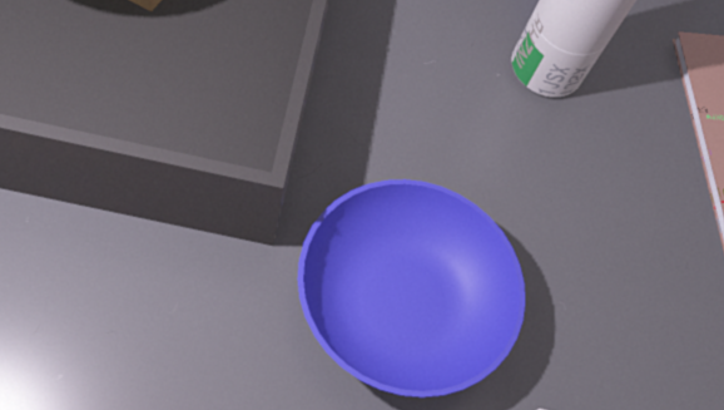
Question: At what distance from the camera does the point at x=123, y=29 appear?
Answer: Approximately 22.3 inches.

Question: Assess if the point at x=209, y=174 is at a larger distance from the camera than the point at x=548, y=58.
Answer: No.

Question: Please compute the straight-line distance between the bowl at x=411, y=287 and the point at x=548, y=58.
Answer: Approximately 7.2 inches.

Question: Work out how far the bowl at x=411, y=287 is from the camera's viewpoint.
Answer: Approximately 20.2 inches.

Question: Find the real distance, not the image one, between the point at x=123, y=29 and the point at x=217, y=98.
Answer: Approximately 3.3 inches.

